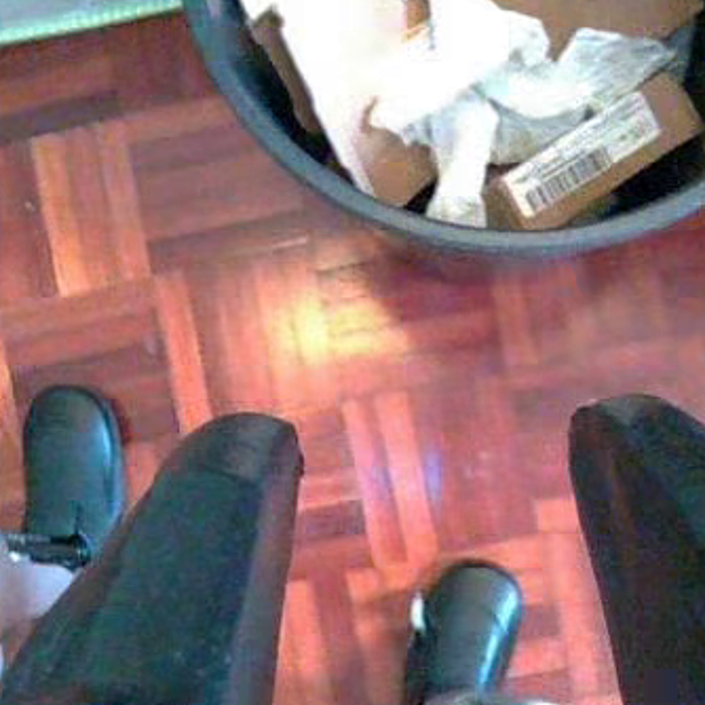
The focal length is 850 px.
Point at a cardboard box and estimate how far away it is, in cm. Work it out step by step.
Position in the image: (556, 186)
Opposite edges: (572, 133), (609, 191)
Apparent size = sqrt((609 - 572)^2 + (191 - 133)^2) = 69 px
True size ≈ 3.7 cm
Distance = focal length * true size / apparent size = 850 * 3.7 / 69 = 45.6 cm
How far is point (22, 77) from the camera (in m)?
0.640
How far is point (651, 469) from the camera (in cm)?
8.0
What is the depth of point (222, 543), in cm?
7.0
